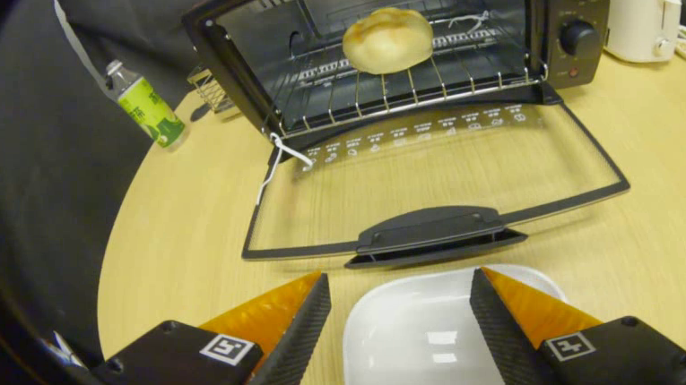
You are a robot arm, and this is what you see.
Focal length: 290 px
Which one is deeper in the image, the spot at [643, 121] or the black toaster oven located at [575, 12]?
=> the spot at [643, 121]
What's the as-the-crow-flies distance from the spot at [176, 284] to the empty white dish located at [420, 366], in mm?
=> 251 millimeters
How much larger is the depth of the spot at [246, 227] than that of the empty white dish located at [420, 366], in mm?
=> 126 millimeters
